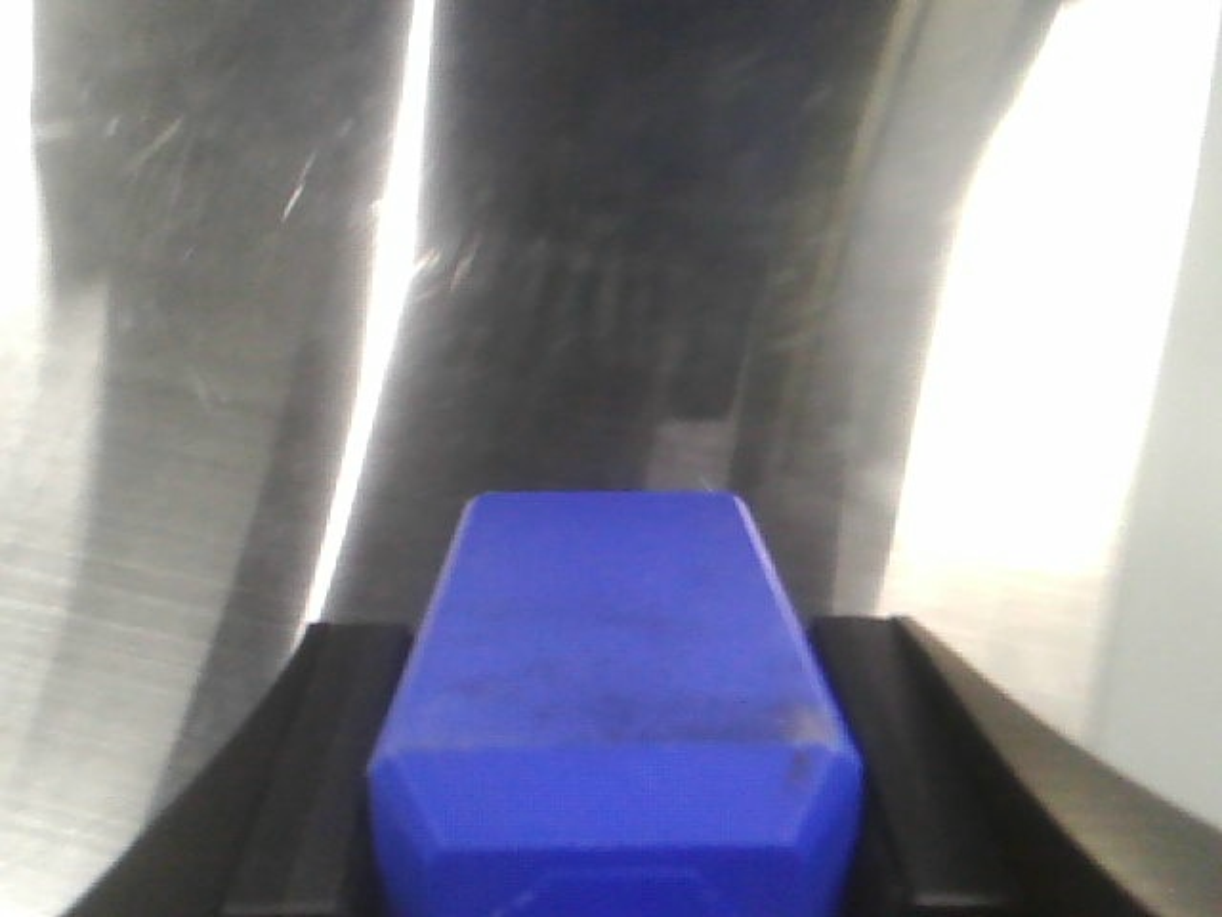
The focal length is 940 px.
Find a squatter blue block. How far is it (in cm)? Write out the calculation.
Pixel: (613, 740)
Edge pixels: (394, 704), (833, 704)
Size in the image = 833 - 394 = 439 px
Real size ≈ 3.9 cm
Distance = focal length * real size / size in the image = 940 * 3.9 / 439 = 8.4 cm
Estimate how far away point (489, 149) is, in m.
0.26
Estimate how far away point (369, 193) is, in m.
0.25
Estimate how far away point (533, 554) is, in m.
0.11
